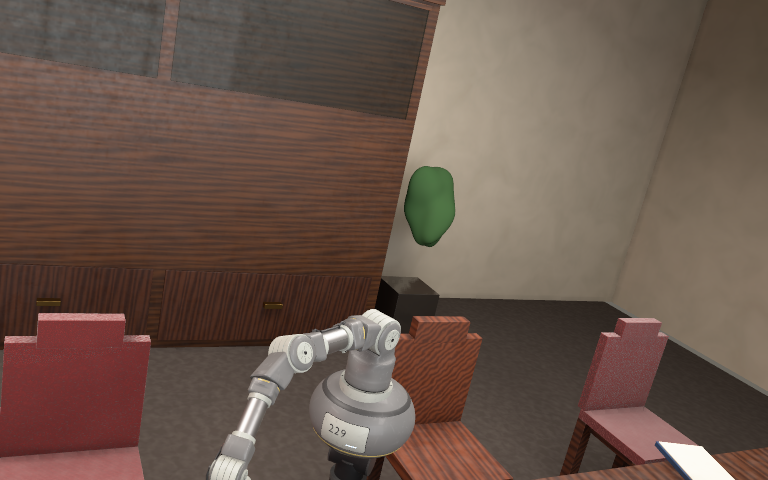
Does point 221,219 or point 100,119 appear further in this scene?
point 221,219

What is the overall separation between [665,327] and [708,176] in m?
1.488

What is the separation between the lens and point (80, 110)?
11.471 feet

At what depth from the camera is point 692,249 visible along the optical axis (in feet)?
20.505

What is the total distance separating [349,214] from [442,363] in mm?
1709

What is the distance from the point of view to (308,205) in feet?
13.882

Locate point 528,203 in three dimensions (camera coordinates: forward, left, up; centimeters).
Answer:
(615.8, -133.2, 33.6)

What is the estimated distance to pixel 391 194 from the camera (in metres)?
4.463

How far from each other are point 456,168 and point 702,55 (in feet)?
8.837

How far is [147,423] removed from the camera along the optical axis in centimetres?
335.7

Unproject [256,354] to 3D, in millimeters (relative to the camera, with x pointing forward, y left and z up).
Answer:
(4300, 821, -737)

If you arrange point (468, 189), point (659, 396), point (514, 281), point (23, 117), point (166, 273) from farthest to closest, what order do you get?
point (514, 281) > point (468, 189) > point (659, 396) > point (166, 273) > point (23, 117)

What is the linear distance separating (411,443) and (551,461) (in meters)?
1.371

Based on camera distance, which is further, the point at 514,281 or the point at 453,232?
the point at 514,281

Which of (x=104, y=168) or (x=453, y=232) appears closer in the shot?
(x=104, y=168)

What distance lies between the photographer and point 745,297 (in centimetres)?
576.0

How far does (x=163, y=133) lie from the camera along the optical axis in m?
3.712

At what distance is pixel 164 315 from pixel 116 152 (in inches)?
40.38

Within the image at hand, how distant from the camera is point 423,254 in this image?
19.173 ft

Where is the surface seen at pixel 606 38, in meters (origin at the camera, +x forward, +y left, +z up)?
(5.914, -1.970, 1.784)

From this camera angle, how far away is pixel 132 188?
12.266 feet

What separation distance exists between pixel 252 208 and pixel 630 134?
4.020 meters

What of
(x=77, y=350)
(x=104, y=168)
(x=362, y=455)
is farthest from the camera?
(x=104, y=168)
